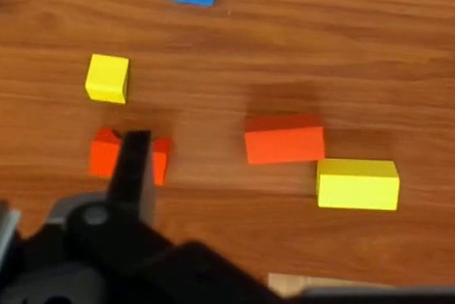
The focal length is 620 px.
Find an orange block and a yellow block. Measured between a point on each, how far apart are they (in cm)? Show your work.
Orange block: pixel (284, 139), depth ≈ 47.9 cm
Yellow block: pixel (356, 181), depth ≈ 48.2 cm
Offset across the image ≈ 6.5 cm
Depth offset = 48.2 - 47.9 = 0.3 cm
Total distance = √(offset across the image² + depth offset²) = √(6.5² + 0.3²) = 6.5 cm
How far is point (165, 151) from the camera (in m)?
0.505
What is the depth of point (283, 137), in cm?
47.9
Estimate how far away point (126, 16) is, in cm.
48.5
